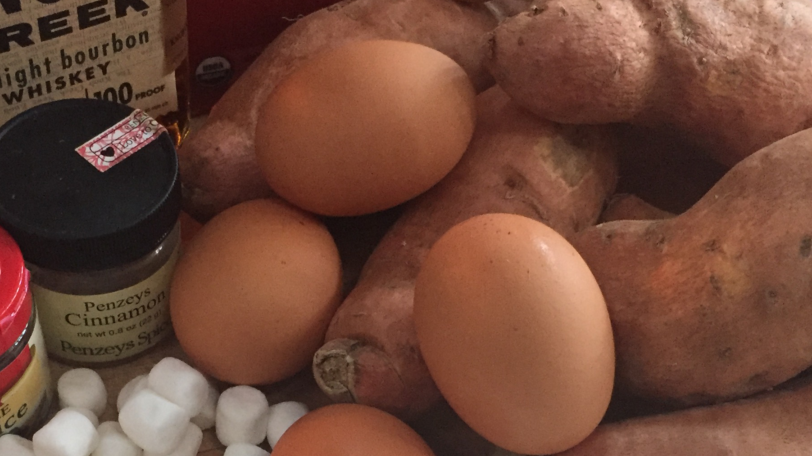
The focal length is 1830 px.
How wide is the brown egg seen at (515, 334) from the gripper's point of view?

4.3 cm.

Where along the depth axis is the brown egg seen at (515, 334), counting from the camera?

41.5 cm.

